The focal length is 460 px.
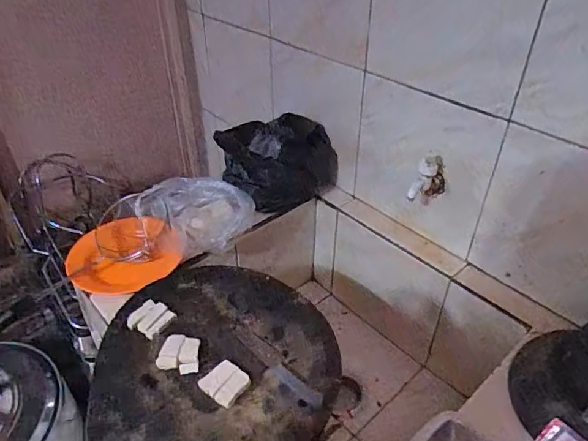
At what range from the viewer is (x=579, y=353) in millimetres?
615

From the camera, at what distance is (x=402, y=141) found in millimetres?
885

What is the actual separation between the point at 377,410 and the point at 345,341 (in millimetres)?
173

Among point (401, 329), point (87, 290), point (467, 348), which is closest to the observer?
point (87, 290)

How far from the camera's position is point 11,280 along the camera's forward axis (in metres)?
1.216

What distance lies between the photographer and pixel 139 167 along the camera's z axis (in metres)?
1.386

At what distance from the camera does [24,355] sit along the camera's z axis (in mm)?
1194

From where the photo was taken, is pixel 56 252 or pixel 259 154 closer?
pixel 259 154

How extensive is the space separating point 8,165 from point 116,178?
0.872ft

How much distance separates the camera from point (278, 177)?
0.999 m

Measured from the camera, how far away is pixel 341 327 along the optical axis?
3.645ft

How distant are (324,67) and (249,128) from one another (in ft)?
0.813

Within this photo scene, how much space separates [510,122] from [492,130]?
3.1cm

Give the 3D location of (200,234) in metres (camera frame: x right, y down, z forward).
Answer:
(-0.190, 0.029, 0.932)

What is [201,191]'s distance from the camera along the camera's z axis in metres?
0.944

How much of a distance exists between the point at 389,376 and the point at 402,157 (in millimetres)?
484

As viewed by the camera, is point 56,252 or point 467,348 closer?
point 467,348

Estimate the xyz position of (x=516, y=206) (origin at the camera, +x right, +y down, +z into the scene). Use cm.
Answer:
(37.8, -2.3, 77.8)

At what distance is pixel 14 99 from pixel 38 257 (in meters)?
0.407

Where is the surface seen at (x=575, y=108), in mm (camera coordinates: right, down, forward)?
(391, -156, 636)

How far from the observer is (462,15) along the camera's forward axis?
761 millimetres

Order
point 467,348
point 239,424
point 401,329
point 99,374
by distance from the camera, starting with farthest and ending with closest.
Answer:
point 401,329
point 467,348
point 99,374
point 239,424

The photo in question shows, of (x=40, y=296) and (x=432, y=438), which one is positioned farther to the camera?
(x=40, y=296)
